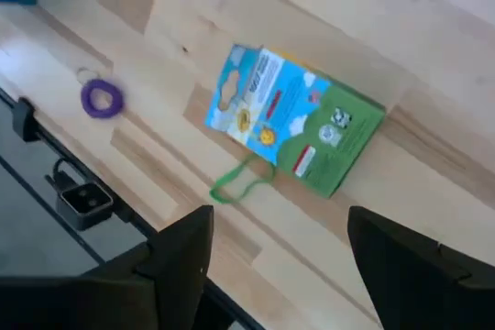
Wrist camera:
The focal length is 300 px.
Can you estimate how wide the box actually is? Give it in millimeters. Format: JSON
Answer:
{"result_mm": 73}
How long is the box in actual size? Give it in millimeters. Format: JSON
Answer:
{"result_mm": 110}
